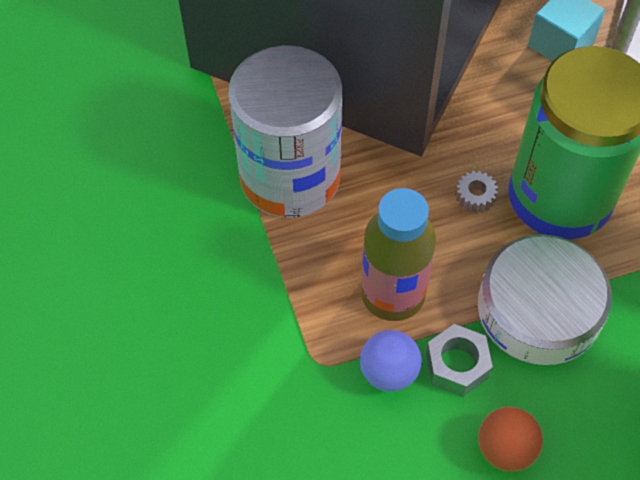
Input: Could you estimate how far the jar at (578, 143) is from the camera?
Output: Approx. 0.643 meters
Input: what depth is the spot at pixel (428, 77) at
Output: Approx. 0.695 meters
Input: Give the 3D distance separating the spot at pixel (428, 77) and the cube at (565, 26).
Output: Approx. 0.156 meters
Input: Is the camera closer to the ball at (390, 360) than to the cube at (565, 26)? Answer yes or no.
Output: Yes
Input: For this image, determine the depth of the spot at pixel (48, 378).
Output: Approx. 0.692 meters
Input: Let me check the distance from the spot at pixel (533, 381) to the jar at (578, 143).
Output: Approx. 0.162 meters
